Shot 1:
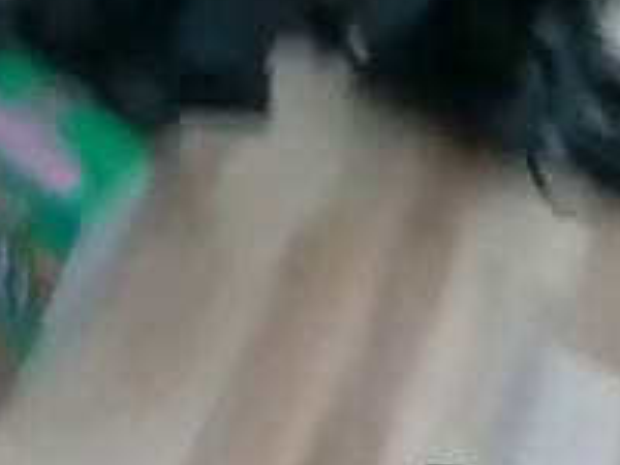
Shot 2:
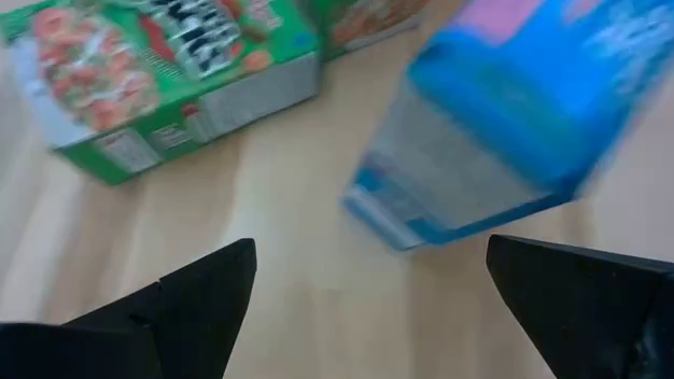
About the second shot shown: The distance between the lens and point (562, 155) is 68 mm.
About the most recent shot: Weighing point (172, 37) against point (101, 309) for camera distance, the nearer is point (101, 309).
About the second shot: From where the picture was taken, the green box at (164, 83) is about 150 mm away.
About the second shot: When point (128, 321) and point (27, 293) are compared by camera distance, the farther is point (27, 293).
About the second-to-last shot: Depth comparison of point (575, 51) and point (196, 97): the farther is point (575, 51).
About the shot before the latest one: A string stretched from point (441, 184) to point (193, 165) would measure 130 mm.
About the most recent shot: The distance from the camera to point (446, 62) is 73 mm.
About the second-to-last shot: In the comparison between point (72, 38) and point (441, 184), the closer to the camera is point (72, 38).
